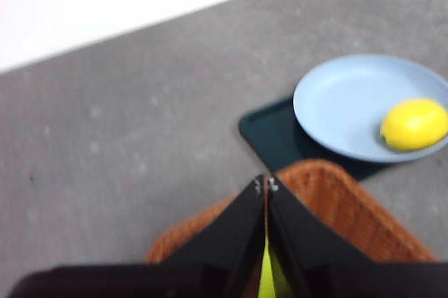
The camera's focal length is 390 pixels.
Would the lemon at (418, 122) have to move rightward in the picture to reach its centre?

no

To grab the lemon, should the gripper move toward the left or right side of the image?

right

